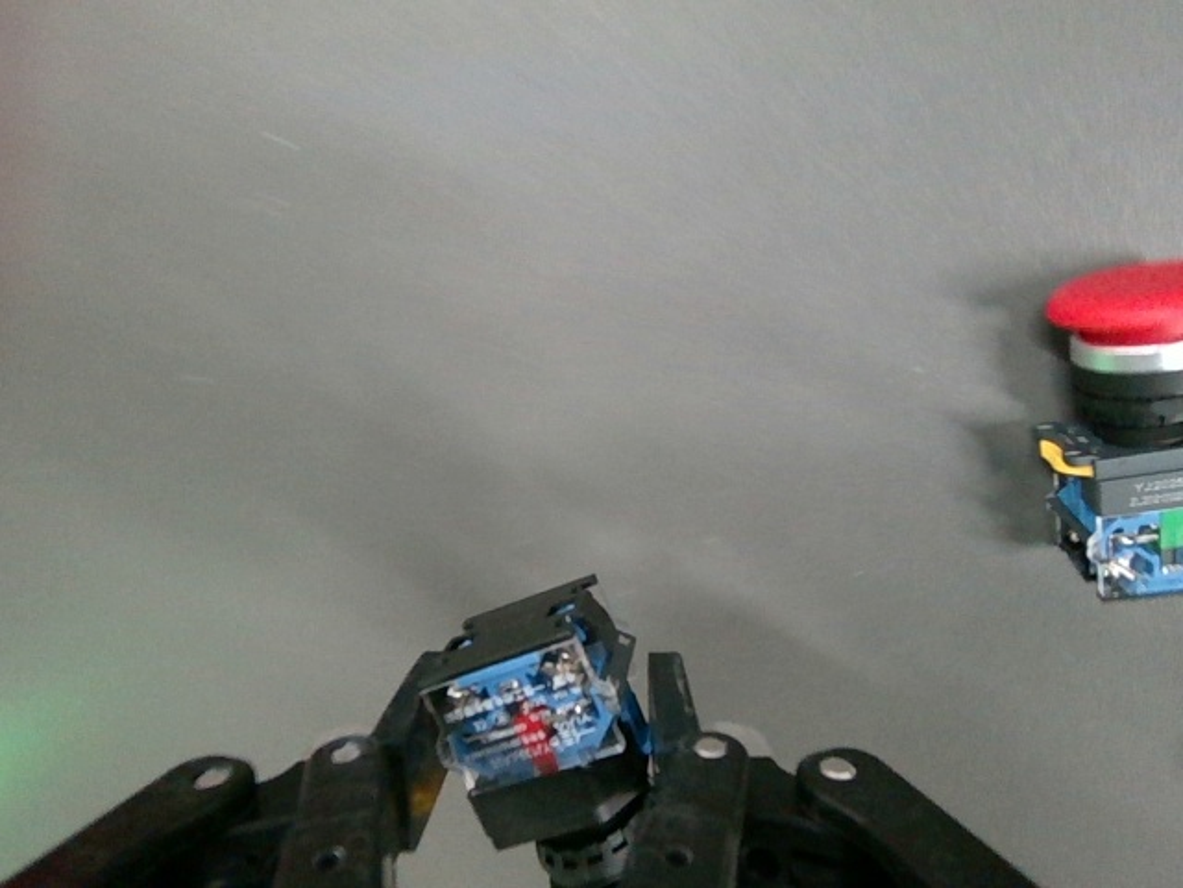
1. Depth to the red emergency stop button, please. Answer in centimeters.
15.5
